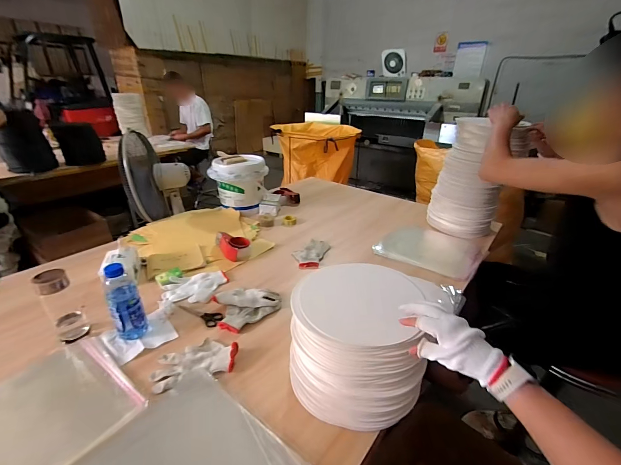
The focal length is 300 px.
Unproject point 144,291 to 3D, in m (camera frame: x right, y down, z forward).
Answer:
(-0.502, 0.179, 0.900)

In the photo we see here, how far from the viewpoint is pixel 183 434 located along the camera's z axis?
54.6 cm

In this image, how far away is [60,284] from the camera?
0.70 metres

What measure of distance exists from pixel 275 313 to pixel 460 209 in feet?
2.87

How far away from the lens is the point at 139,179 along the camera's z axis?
1.32 m

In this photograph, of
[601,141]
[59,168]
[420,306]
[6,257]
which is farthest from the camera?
[59,168]

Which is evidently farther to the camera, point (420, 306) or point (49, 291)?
point (49, 291)

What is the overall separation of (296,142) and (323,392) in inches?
83.78

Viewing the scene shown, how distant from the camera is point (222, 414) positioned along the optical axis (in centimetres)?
58.0

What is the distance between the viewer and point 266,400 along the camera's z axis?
610 millimetres

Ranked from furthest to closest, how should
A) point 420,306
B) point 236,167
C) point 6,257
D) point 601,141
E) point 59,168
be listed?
point 59,168
point 6,257
point 236,167
point 601,141
point 420,306

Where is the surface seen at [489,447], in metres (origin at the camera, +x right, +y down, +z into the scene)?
(0.489, 0.587, 0.811)

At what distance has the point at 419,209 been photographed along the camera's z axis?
149.5 centimetres

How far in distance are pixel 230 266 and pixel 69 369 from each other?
1.625ft

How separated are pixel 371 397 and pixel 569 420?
0.27 meters

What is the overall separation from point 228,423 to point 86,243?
6.143 ft

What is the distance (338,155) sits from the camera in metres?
2.56

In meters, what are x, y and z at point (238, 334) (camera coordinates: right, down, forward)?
(-0.187, 0.264, 0.770)

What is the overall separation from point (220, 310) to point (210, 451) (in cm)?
36.8

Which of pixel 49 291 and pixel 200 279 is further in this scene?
pixel 200 279

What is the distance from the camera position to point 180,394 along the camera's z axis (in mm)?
615

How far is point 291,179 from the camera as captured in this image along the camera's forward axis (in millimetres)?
2541

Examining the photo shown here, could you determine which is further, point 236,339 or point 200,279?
point 200,279
